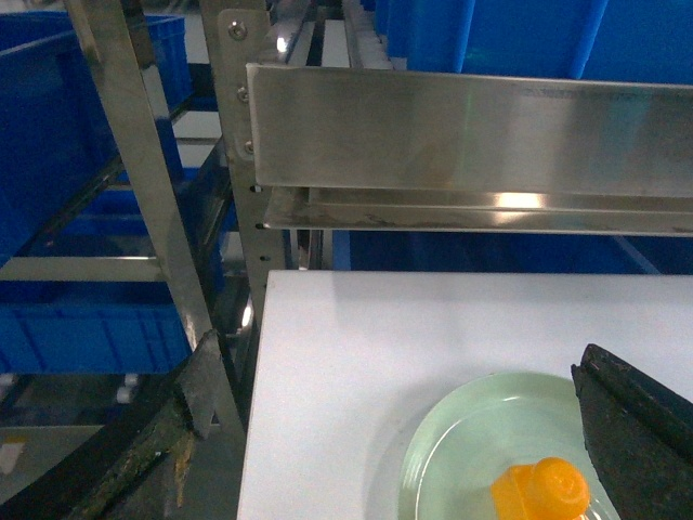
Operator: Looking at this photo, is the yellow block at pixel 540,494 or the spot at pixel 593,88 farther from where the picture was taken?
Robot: The spot at pixel 593,88.
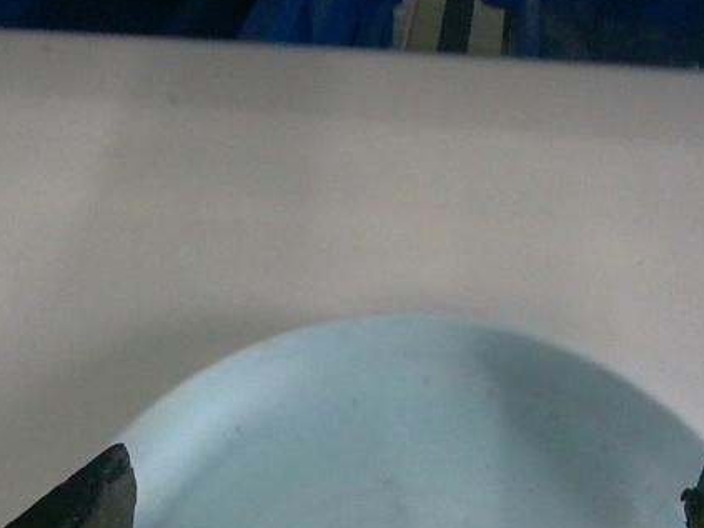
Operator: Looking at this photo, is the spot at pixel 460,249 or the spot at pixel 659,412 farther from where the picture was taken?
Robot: The spot at pixel 460,249.
